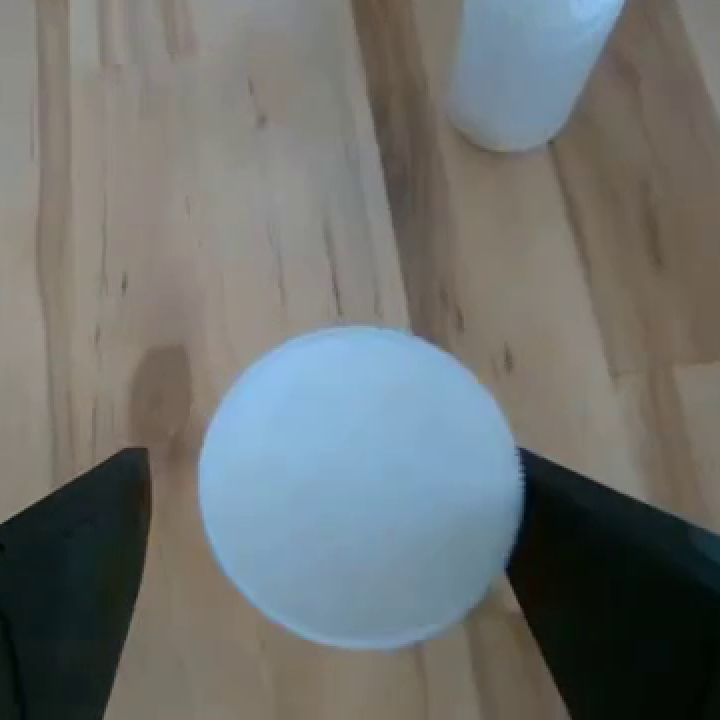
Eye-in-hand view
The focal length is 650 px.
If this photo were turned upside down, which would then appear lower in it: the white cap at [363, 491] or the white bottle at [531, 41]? the white bottle
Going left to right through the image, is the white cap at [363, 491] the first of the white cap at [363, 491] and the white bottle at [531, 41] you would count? yes
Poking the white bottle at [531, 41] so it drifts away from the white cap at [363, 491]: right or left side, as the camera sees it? left
